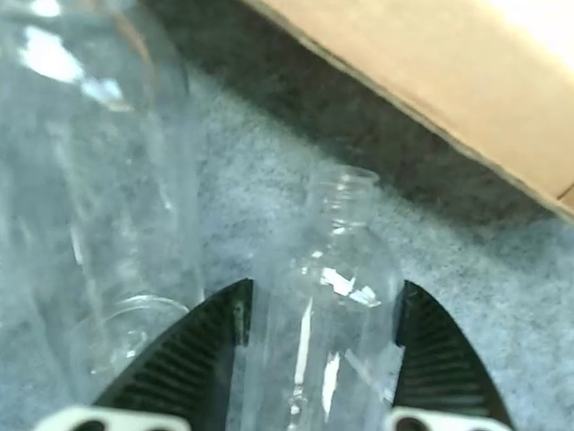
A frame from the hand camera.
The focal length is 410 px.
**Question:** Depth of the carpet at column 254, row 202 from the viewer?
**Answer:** ~125 mm

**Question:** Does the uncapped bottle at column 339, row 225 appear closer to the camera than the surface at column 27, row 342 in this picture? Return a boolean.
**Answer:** true

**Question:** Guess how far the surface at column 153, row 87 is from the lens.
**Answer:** ~115 mm

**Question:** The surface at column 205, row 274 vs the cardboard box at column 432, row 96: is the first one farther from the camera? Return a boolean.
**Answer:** true

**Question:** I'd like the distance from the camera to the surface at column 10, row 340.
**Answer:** ~146 mm

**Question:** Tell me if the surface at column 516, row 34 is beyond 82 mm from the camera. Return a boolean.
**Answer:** true

